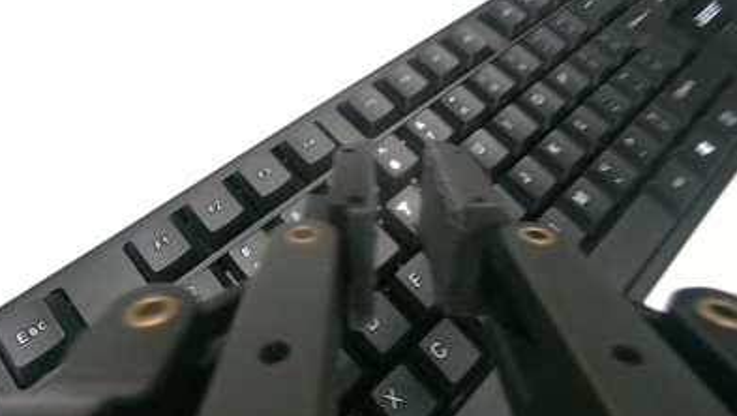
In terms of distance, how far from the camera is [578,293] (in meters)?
0.062

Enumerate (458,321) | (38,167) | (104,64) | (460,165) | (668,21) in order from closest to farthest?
(460,165), (458,321), (38,167), (104,64), (668,21)

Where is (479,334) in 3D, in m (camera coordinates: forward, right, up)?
(0.119, 0.033, -0.037)

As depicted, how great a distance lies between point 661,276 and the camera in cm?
13.9

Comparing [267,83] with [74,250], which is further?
[267,83]

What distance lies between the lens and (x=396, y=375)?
0.361 feet

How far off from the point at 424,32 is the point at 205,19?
0.107m

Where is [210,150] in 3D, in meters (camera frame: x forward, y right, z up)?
(0.161, -0.062, 0.022)

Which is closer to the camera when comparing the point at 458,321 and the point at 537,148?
the point at 458,321

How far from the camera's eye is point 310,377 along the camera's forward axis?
0.167 feet

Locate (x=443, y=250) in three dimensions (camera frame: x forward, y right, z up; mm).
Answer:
(88, 16, -9)

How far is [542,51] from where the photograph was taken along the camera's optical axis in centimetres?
17.3

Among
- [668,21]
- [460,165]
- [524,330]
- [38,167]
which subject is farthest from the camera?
[668,21]

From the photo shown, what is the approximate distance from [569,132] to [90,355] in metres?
0.161

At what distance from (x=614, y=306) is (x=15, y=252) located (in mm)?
172

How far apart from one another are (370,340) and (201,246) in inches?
2.29

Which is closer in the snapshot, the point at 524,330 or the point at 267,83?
the point at 524,330

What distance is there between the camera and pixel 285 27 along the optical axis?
19.8 cm

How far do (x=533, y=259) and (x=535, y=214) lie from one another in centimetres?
7.9

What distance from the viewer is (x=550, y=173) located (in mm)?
147

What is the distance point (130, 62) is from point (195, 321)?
0.160 metres

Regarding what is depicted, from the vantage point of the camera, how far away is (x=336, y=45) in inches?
7.70

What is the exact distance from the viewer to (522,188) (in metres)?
0.141
